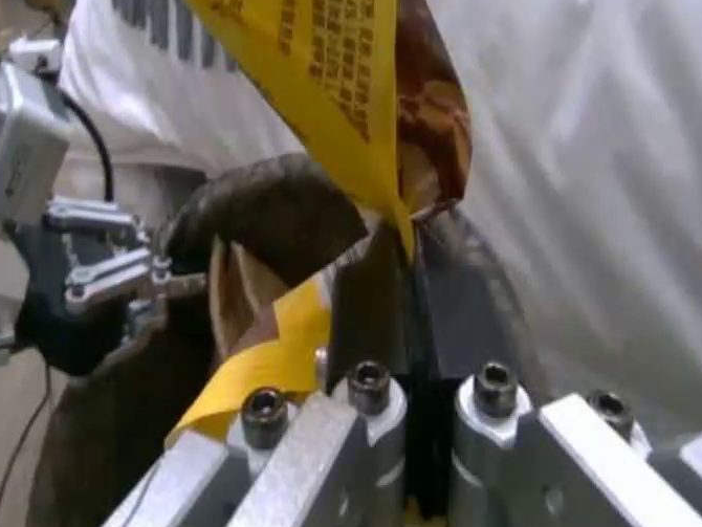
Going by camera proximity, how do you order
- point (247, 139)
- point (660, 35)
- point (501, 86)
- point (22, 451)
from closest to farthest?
point (660, 35)
point (501, 86)
point (247, 139)
point (22, 451)

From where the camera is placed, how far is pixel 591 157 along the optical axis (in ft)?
1.038

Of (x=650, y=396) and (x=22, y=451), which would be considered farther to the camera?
(x=22, y=451)

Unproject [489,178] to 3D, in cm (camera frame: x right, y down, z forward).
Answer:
(10.5, -4.8, 38.6)

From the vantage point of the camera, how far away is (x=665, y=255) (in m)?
0.296

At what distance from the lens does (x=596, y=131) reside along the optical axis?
0.311 metres

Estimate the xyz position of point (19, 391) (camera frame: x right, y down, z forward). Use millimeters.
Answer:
(-594, 172, 916)

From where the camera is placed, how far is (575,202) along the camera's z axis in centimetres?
33.1

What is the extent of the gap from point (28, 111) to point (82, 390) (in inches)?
4.42

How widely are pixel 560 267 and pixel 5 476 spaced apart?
85.7 centimetres

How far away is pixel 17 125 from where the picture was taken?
9.35 inches

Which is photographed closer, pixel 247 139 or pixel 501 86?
pixel 501 86

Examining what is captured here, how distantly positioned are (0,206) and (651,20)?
349mm

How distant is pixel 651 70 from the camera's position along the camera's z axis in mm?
282

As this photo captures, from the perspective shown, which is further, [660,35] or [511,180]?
[511,180]

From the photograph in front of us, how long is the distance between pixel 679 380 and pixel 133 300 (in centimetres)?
32.6

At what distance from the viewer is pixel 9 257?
0.832 ft

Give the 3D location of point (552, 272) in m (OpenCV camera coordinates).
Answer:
(0.142, 0.005, 0.358)

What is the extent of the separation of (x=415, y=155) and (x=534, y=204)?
243 mm

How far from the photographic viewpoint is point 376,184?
13.2 centimetres

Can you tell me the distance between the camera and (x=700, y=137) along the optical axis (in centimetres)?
27.0

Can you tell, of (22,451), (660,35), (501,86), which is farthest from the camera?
(22,451)
